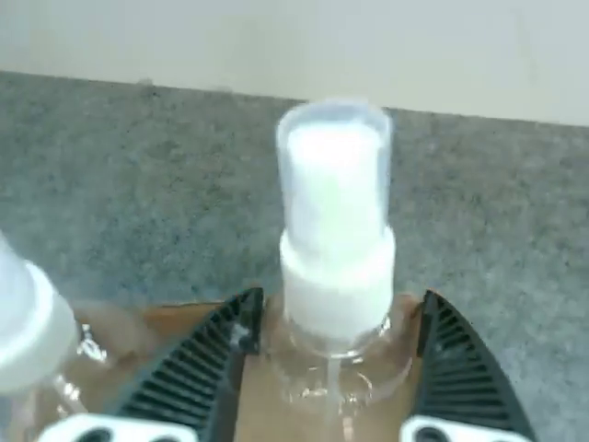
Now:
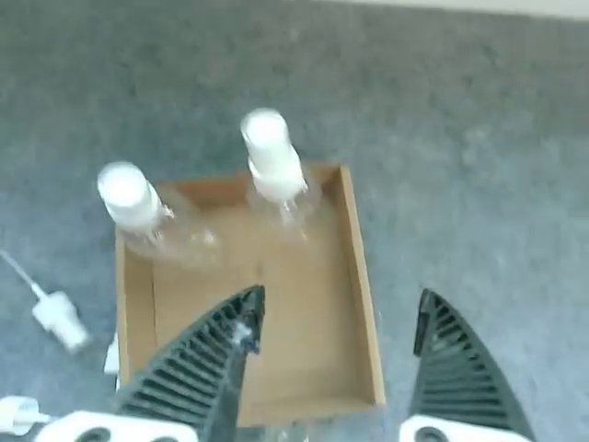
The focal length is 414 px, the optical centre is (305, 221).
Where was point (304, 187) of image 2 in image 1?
[380, 320]
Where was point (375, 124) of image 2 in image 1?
[460, 250]
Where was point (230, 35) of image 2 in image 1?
[265, 139]
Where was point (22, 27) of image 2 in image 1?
[27, 120]
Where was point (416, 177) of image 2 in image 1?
[536, 333]
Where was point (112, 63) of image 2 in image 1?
[116, 162]
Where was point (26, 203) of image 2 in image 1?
out of view
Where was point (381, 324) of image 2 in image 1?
out of view
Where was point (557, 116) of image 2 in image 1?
out of view
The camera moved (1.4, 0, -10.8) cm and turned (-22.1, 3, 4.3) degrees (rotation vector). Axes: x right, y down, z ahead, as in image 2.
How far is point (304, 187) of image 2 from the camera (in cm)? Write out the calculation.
In image 1: (380, 320)
Lens distortion: small
Without the rotation = (380, 320) rotated by (22.1, -3, -4.3) degrees = (358, 153)
Disparity in x = 358 - 304 = 54 px
Pixels from centre = 358 - 305 = 53 px
Depth = (focal length · move right - pixels from centre · move ahead) / disparity = (414 · 1.4 - 53 · (-10.8)) / 54 = (579.6 - (-572.4)) / 54 = 1152 / 54 = 21.3 cm
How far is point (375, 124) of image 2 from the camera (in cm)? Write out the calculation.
In image 1: (460, 250)
Lens distortion: small
Without the rotation = (460, 250) rotated by (22.1, -3, -4.3) degrees = (439, 75)
Disparity in x = 439 - 375 = 64 px
Pixels from centre = 439 - 305 = 134 px
Depth = (focal length · move right - pixels from centre · move ahead) / disparity = (414 · 1.4 - 134 · (-10.8)) / 64 = (579.6 - (-1447.2)) / 64 = 2026.8 / 64 = 31.7 cm
